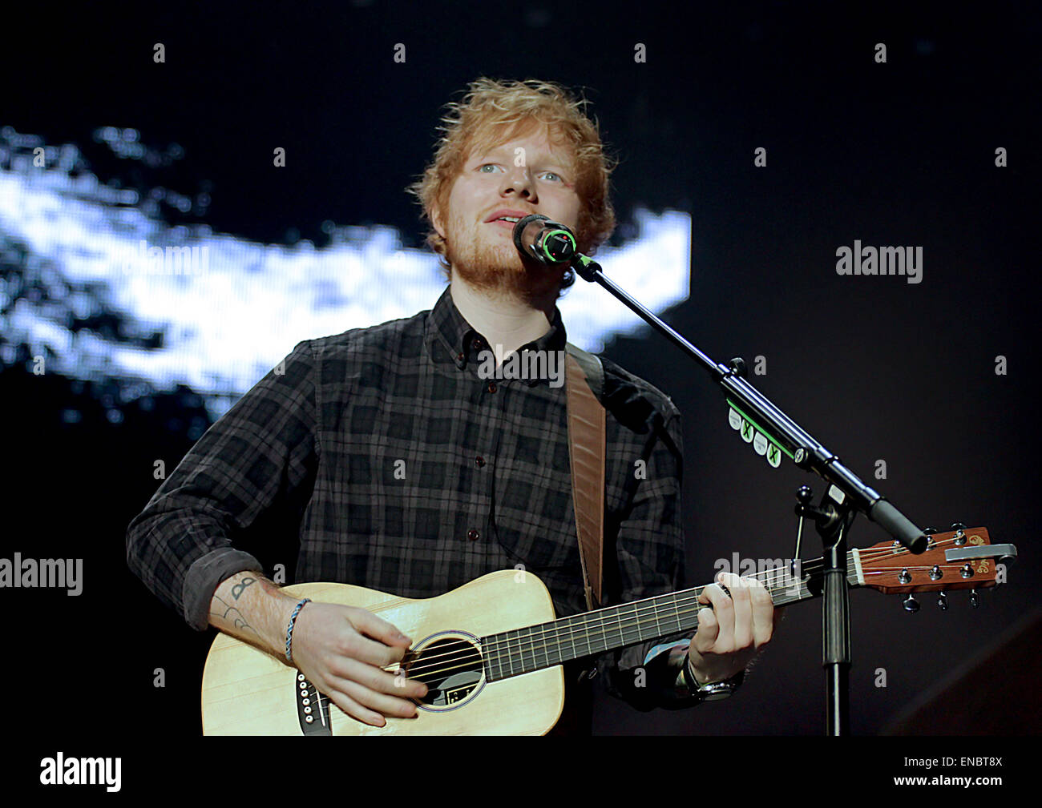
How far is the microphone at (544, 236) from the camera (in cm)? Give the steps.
Edge pixels: (514, 226), (575, 256)
True size parallel to the image plane: about 7.2 cm
Apparent size = sqrt((575 - 514)^2 + (256 - 226)^2) = 68 px
Focal length: about 2970 px
Distance = focal length * true size / apparent size = 2970 * 7.2 / 68 = 314.5 cm
